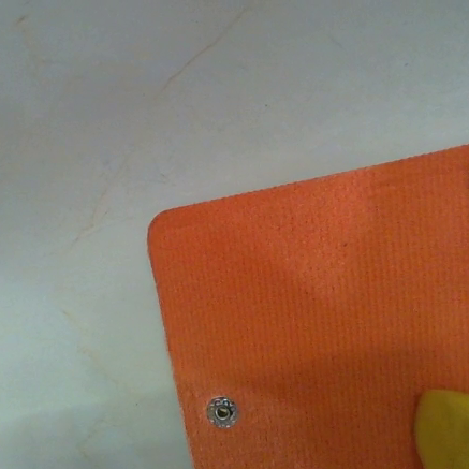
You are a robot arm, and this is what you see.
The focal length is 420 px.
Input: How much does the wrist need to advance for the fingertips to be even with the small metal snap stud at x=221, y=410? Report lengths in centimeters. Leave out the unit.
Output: 1
